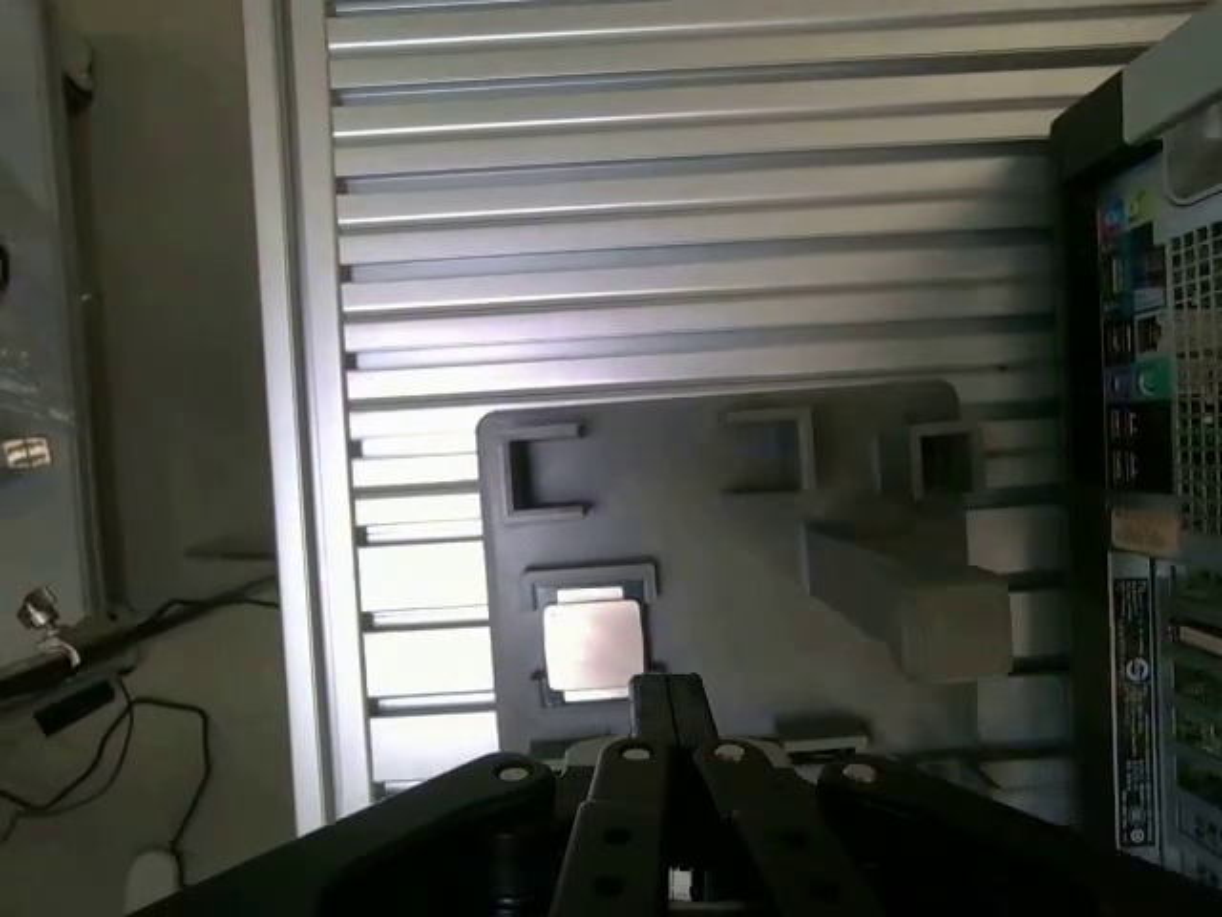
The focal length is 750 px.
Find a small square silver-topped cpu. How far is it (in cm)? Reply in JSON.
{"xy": [592, 639], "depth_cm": 31.8}
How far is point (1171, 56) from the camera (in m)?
0.255
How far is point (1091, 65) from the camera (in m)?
0.335
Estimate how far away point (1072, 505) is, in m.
0.331
